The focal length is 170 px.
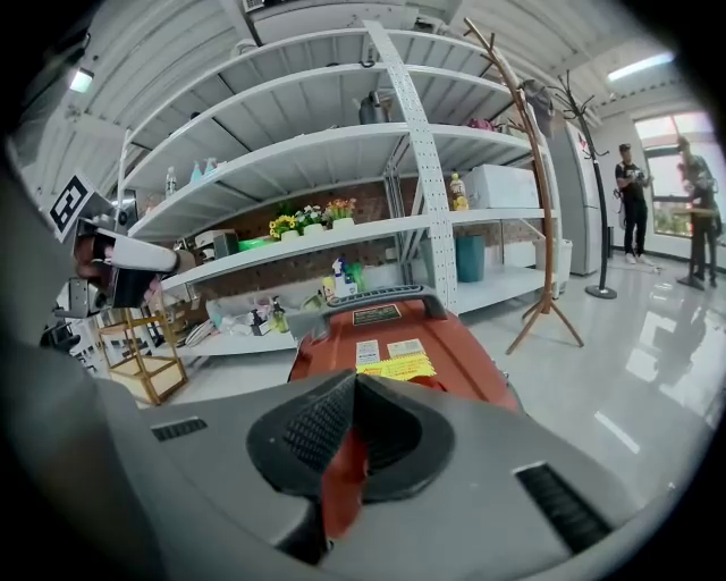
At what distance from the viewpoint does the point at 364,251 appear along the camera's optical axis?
1.312 m

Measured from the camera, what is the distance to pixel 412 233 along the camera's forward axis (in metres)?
0.912

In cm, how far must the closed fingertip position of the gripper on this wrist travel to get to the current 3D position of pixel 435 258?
69.3

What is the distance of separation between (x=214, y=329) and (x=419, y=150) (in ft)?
5.134

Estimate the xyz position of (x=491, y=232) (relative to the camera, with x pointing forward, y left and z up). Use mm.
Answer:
(1294, -1215, 529)

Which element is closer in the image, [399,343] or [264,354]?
[399,343]

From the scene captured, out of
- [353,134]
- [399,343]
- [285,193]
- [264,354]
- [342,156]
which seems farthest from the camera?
[285,193]

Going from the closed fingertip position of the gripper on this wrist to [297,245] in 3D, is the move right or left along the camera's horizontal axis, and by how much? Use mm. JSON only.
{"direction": "left", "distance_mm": 235}

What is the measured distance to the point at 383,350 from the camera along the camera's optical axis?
0.501 feet

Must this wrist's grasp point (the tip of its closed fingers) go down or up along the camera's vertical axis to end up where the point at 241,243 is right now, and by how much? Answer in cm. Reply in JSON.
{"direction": "up", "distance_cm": 28.7}

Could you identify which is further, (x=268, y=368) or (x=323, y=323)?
(x=268, y=368)

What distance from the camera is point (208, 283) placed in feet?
4.301

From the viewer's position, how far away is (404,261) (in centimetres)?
124.3

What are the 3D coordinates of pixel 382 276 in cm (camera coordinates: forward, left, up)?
(132.4, -19.0, 10.7)

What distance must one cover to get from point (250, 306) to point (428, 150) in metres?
1.399

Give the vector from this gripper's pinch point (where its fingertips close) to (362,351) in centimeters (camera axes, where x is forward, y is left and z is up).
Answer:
(5.0, -1.1, -0.5)

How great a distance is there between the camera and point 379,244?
1.306 meters

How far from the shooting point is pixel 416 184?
3.901 feet

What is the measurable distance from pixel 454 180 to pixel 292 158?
79.6 cm

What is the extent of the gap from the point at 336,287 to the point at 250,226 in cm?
99.3

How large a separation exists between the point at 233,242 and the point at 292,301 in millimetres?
714

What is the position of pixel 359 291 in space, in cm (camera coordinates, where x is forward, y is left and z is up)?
(105.7, -0.4, -0.6)

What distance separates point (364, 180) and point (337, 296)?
0.862 meters

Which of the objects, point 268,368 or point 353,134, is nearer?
point 353,134

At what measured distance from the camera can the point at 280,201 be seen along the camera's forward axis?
3.764ft

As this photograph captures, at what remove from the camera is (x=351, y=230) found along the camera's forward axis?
2.132 ft

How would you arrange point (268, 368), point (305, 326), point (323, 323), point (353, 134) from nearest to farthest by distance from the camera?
point (323, 323)
point (305, 326)
point (353, 134)
point (268, 368)
